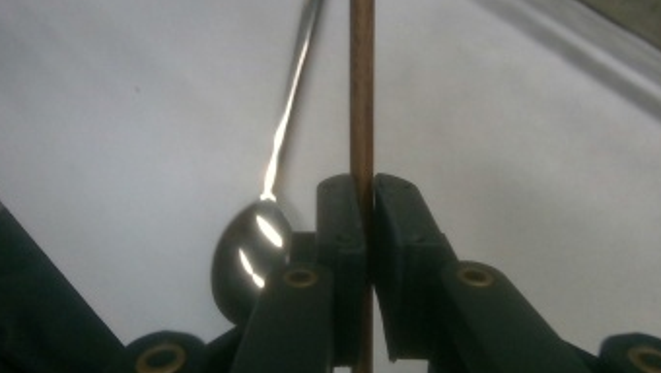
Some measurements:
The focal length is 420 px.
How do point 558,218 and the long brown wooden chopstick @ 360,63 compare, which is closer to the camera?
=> long brown wooden chopstick @ 360,63
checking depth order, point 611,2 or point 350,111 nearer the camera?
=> point 350,111
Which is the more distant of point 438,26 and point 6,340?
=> point 6,340
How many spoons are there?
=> There is one spoon.
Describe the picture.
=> A dark gripper has its jaws around a thin brown stick, with a shiny metal spoon lying beside it on a pale surface.
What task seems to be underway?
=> Gripping a thin brown stick
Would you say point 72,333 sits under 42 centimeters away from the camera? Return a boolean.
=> true
